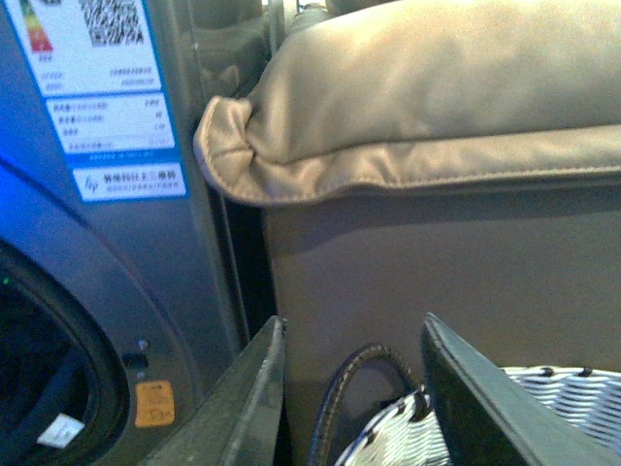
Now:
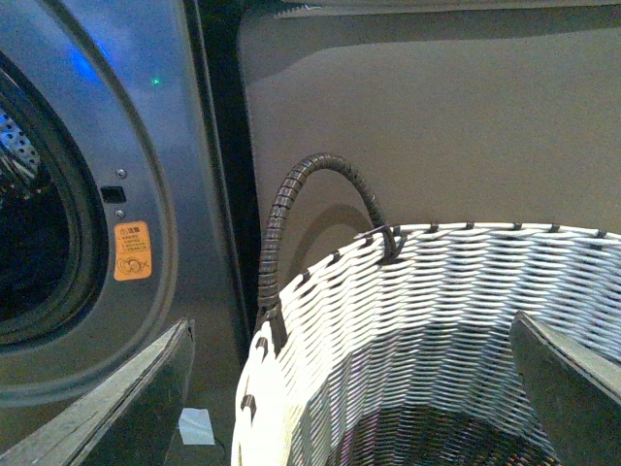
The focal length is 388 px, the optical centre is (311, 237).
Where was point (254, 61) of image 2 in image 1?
[281, 241]
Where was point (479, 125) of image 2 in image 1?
[508, 289]
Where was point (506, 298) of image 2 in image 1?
hidden
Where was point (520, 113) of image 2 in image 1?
[549, 278]
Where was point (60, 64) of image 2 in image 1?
[82, 260]
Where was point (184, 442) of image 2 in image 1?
out of view
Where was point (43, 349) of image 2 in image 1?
out of view
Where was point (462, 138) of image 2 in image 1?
[490, 300]
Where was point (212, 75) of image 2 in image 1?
[238, 257]
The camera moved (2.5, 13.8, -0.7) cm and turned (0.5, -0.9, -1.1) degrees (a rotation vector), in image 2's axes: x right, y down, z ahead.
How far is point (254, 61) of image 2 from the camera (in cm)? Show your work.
In image 1: (281, 241)
Lens distortion: small
Without the rotation = (281, 241) rotated by (-0.5, 0.9, 1.1) degrees = (287, 244)
Disparity in y = 244 − 61 = 183 px
Pixels from centre = 244 − 237 = 7 px
Depth = (focal length × move down − pixels from centre × move ahead) ÷ disparity = (388 × 13.8 − 7 × (-0.7)) ÷ 183 = (5354.4 − (-4.9)) ÷ 183 = 5359.3 ÷ 183 = 29.3 cm
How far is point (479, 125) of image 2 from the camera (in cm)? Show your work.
In image 1: (508, 289)
Lens distortion: small
Without the rotation = (508, 289) rotated by (-0.5, 0.9, 1.1) degrees = (515, 297)
Disparity in y = 297 − 125 = 172 px
Pixels from centre = 297 − 237 = 60 px
Depth = (focal length × move down − pixels from centre × move ahead) ÷ disparity = (388 × 13.8 − 60 × (-0.7)) ÷ 172 = (5354.4 − (-42)) ÷ 172 = 5396.4 ÷ 172 = 31.4 cm
